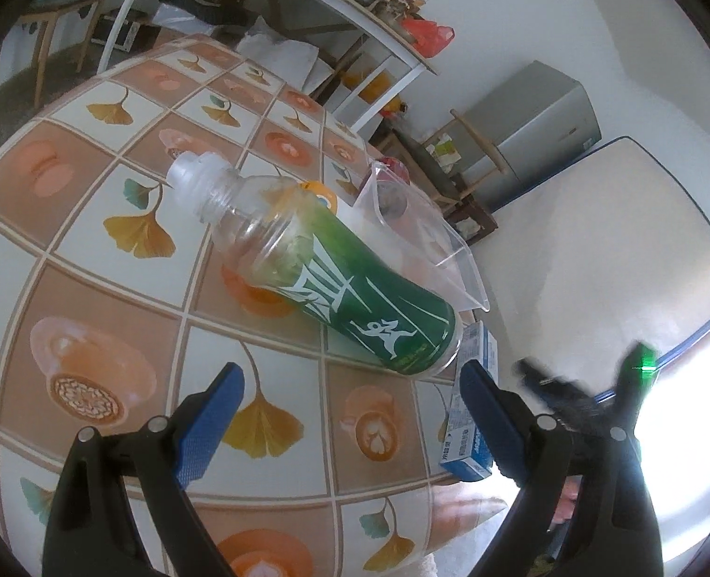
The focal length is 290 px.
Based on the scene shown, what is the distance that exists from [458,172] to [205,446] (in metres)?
2.084

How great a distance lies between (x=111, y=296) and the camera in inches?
4.45

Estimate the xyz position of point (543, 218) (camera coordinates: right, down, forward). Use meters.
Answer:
(1.260, -0.468, 1.590)

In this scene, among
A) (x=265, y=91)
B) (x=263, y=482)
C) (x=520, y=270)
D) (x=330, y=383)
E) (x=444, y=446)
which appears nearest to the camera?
(x=263, y=482)

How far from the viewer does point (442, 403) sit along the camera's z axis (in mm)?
265

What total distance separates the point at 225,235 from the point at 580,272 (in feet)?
5.874

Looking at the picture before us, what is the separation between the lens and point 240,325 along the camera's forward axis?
0.546 ft

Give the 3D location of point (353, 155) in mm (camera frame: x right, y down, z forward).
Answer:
(-2, -221, 442)

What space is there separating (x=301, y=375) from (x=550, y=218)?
1.974 meters

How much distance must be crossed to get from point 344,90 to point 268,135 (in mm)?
1549

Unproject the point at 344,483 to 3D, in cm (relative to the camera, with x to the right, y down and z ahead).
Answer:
(-0.6, 12.3, 15.2)

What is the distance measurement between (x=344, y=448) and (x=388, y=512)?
0.203 feet

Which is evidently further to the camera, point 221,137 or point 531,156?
point 531,156

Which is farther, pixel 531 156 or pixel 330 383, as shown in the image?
pixel 531 156

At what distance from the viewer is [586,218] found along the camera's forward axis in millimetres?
1343

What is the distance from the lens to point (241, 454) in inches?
4.89

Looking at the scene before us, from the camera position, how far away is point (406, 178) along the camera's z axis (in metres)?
0.349

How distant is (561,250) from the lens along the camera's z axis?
1421mm

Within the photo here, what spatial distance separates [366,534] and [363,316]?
0.150 metres

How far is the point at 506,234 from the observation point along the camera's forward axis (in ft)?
5.781

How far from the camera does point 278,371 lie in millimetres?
169

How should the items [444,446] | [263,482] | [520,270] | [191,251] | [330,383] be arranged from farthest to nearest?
[520,270] → [444,446] → [330,383] → [191,251] → [263,482]

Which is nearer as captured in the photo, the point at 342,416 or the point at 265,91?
the point at 342,416
